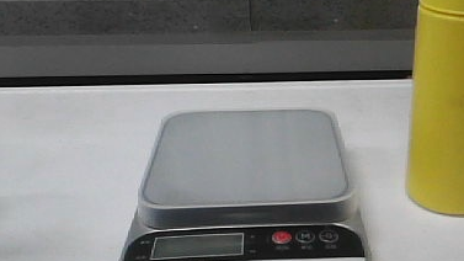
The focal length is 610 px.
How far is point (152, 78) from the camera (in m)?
0.670
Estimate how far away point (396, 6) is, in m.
0.629
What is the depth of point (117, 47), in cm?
66.1
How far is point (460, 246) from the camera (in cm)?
39.0
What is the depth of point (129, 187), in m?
0.462
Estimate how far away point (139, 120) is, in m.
0.573
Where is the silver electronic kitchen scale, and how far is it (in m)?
(245, 220), 0.379 m
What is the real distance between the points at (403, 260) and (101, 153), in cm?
27.4
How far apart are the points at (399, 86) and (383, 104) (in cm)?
4.8
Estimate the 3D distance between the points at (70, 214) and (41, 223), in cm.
2.0
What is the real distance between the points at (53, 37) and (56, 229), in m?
0.312
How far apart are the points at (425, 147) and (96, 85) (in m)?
0.386
